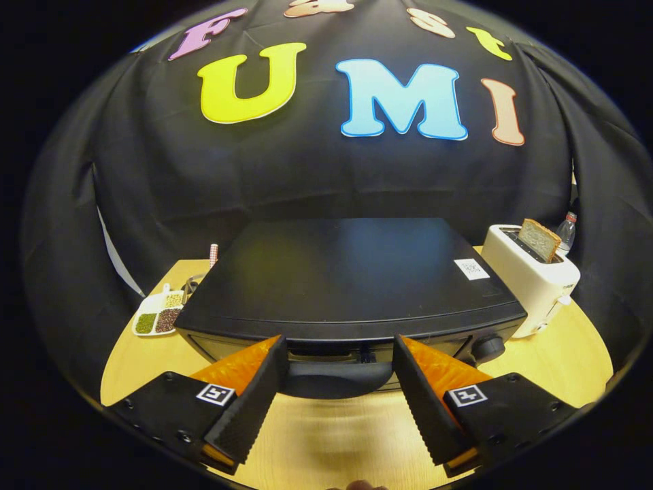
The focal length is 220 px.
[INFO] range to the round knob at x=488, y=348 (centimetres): 13
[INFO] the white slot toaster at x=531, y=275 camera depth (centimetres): 22
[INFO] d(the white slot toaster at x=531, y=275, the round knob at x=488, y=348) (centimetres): 20
